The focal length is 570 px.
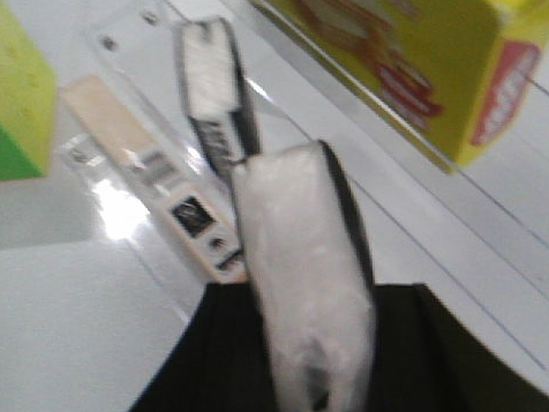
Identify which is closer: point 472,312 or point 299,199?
point 299,199

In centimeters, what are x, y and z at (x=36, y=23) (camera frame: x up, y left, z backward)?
(14.8, 19.3, -46.9)

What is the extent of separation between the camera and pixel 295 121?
42.0 cm

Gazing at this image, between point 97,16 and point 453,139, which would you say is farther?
point 97,16

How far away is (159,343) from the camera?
1.160 ft

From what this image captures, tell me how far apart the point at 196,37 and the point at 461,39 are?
13.6cm

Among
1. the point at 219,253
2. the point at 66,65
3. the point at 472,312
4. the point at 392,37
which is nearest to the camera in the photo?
the point at 392,37

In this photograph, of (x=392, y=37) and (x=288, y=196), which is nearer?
(x=288, y=196)

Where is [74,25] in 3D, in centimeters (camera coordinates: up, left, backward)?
(14.6, 16.2, -46.6)

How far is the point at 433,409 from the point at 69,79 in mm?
418

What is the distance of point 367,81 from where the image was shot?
0.753 ft

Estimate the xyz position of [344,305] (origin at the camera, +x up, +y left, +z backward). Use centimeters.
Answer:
(-1.7, -1.2, -10.0)

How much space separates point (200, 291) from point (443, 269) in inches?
6.14

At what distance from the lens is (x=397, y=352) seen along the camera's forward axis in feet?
0.315

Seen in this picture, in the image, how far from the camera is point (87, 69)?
44.6 centimetres

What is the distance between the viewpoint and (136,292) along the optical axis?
36.8cm

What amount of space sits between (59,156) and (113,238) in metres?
0.078

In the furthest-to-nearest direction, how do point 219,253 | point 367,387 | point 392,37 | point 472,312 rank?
1. point 472,312
2. point 219,253
3. point 392,37
4. point 367,387

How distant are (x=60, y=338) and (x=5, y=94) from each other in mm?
153

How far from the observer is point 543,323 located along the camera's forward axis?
1.134 ft

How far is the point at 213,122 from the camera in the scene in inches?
9.86

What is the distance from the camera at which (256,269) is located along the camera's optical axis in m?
0.105

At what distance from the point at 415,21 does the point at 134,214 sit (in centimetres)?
26.2
